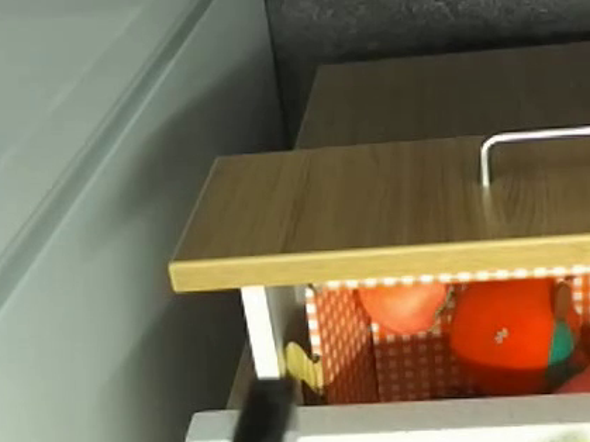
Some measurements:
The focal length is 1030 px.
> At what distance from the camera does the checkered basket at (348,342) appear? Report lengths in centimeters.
65.2
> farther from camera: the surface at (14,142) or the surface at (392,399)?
surface at (392,399)
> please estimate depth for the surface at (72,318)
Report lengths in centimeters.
62.5
